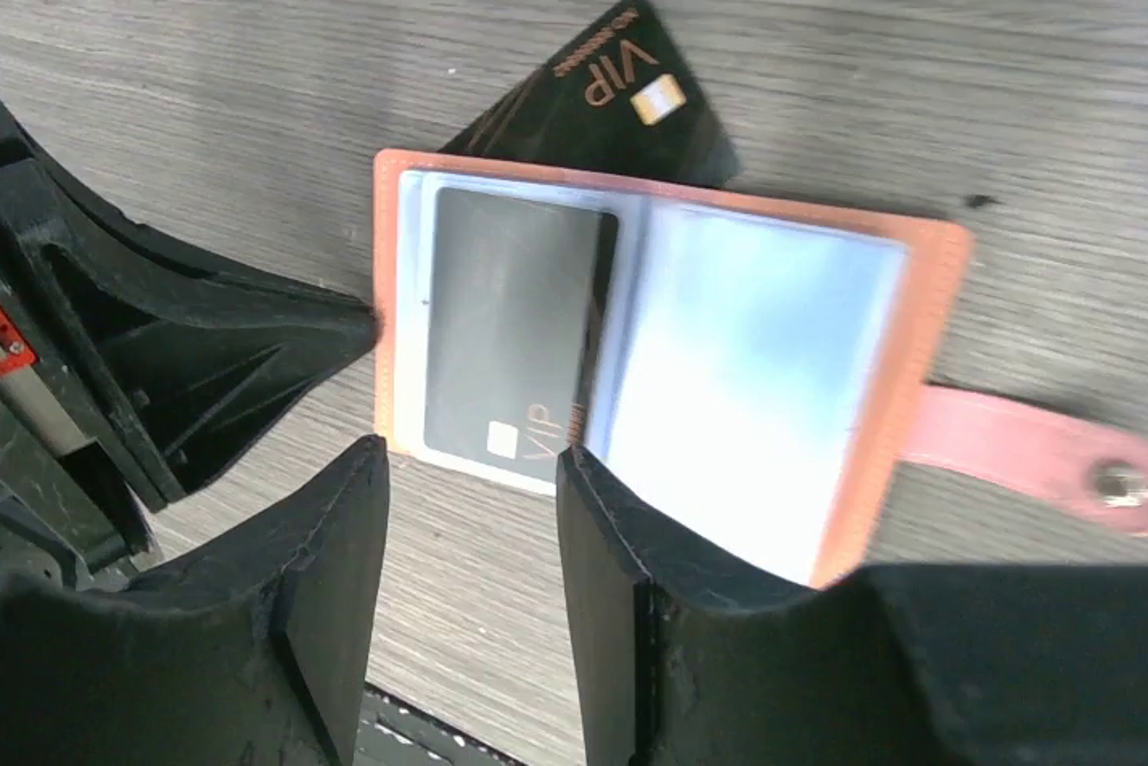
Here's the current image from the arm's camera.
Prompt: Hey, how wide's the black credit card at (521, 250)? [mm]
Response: The physical width of the black credit card at (521, 250) comes out to 50 millimeters.

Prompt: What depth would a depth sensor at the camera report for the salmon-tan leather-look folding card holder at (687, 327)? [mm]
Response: Seen from the camera, the salmon-tan leather-look folding card holder at (687, 327) lies at a depth of 190 millimeters.

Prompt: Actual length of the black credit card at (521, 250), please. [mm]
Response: Along its longest axis, the black credit card at (521, 250) measures 84 millimeters.

